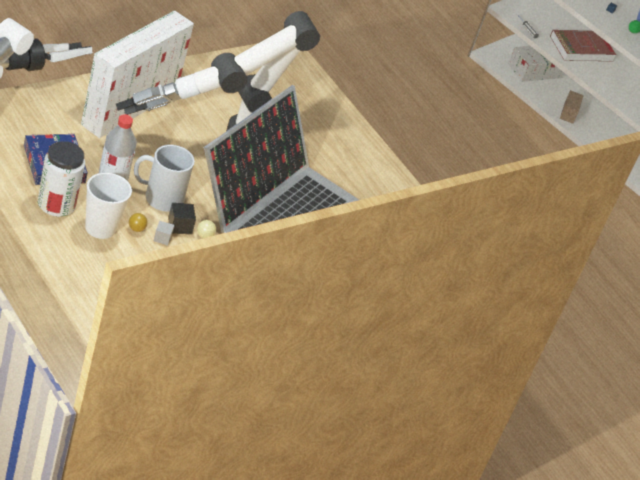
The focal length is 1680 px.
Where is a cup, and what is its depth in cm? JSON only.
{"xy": [105, 204], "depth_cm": 338.5}
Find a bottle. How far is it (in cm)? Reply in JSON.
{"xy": [119, 149], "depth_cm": 347.6}
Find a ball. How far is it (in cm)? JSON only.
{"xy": [138, 222], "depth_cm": 347.9}
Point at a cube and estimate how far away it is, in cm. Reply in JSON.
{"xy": [163, 232], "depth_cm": 347.9}
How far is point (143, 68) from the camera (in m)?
3.669
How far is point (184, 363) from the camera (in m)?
2.907
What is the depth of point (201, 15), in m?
5.161
